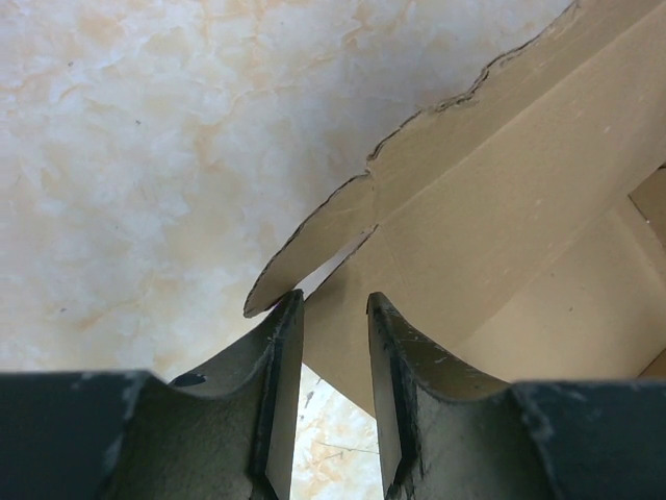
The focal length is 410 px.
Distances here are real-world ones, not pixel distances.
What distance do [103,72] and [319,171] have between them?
0.172 metres

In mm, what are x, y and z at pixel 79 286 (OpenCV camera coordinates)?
(-183, 26, 285)

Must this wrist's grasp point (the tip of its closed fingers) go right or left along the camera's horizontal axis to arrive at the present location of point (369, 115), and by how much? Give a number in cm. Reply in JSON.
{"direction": "right", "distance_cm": 2.6}

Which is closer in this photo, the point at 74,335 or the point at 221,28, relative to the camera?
the point at 74,335

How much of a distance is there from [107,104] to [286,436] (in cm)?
28.8

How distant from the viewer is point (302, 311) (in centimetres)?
13.9

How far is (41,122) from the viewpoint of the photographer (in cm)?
28.0

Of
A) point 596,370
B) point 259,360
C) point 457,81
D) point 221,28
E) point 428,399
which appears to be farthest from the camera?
point 596,370

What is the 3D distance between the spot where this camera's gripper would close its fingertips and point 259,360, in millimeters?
67

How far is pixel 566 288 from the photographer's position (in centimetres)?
37.8

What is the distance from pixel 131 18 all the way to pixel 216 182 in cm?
13.4

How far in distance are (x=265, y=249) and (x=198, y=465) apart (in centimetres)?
27.4

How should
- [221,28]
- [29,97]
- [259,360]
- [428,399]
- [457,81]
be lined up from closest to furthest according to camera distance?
[428,399] → [259,360] → [29,97] → [221,28] → [457,81]

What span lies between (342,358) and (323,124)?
209 mm

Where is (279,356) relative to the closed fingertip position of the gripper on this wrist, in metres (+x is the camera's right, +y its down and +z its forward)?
(-0.014, 0.004, -0.060)

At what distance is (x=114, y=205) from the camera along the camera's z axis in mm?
291

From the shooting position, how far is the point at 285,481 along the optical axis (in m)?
0.101

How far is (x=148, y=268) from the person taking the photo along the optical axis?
0.296 meters

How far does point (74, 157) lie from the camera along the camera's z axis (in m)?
0.285

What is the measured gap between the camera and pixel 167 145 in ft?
0.986

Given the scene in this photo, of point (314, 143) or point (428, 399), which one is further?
point (314, 143)

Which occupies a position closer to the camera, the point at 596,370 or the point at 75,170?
the point at 75,170

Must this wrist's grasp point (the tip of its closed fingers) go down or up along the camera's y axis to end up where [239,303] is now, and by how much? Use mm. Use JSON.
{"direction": "down", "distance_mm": 22}

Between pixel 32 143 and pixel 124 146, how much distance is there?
0.191ft

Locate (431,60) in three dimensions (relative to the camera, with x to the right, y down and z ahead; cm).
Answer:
(8.2, -16.7, 35.6)

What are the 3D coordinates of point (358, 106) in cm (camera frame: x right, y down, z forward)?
(1.7, -12.0, 33.9)

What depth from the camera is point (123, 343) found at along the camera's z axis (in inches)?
11.47
